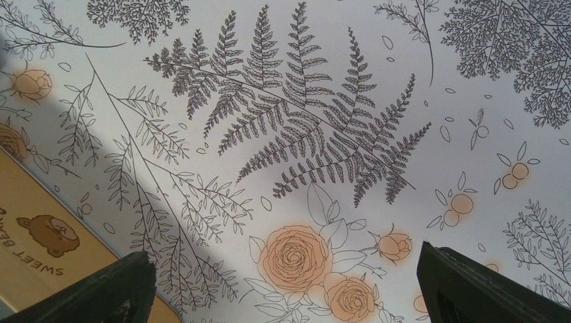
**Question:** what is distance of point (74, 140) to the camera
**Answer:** about 6.2 inches

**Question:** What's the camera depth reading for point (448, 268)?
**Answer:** about 3.2 inches

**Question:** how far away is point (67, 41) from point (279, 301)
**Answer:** about 7.3 inches

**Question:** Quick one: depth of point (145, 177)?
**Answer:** about 6.3 inches

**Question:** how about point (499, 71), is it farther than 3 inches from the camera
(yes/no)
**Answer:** yes

